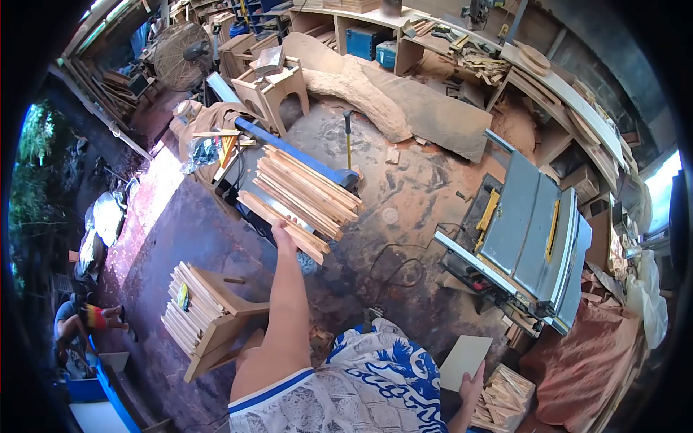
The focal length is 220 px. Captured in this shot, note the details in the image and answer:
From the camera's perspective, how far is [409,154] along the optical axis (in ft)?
6.09

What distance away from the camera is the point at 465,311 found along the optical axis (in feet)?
4.74

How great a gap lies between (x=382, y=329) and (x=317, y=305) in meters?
1.02

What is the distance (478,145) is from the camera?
153.1cm

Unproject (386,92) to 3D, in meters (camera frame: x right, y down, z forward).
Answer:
(0.343, -1.222, 1.733)

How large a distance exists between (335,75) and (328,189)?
171.5cm

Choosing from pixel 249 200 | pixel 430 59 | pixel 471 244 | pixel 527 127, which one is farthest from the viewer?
pixel 430 59

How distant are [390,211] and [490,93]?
1.73 metres

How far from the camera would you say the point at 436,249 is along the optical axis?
1632 millimetres

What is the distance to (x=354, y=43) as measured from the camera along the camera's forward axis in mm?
1767

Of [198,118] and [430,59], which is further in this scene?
[430,59]

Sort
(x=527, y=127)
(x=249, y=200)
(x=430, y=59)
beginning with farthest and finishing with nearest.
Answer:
(x=430, y=59) → (x=527, y=127) → (x=249, y=200)

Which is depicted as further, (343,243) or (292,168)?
(343,243)

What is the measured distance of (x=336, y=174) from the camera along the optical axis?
28.33 inches

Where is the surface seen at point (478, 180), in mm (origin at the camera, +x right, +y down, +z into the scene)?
(1144, -413, 1687)

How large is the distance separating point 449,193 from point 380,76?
123.7cm

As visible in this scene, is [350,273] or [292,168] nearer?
[292,168]

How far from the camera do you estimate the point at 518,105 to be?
1.45 m

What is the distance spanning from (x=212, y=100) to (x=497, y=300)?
3201mm

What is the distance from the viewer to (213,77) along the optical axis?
130.6 centimetres

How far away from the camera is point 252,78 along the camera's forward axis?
65.57 inches

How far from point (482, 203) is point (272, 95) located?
171.0cm

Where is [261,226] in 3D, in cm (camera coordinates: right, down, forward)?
(-47.7, -0.3, 114.5)
